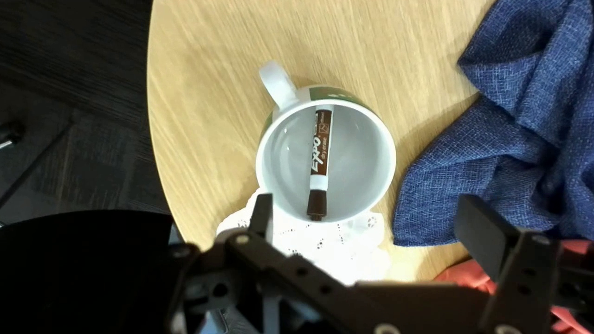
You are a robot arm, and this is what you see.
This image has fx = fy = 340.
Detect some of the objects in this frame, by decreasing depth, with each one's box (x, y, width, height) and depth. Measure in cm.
white lace doily: [217, 189, 172, 96], 41.6 cm
blue cloth: [393, 0, 201, 246], 36.4 cm
white mug: [256, 61, 140, 162], 34.3 cm
brown dry erase marker: [307, 105, 27, 116], 29.4 cm

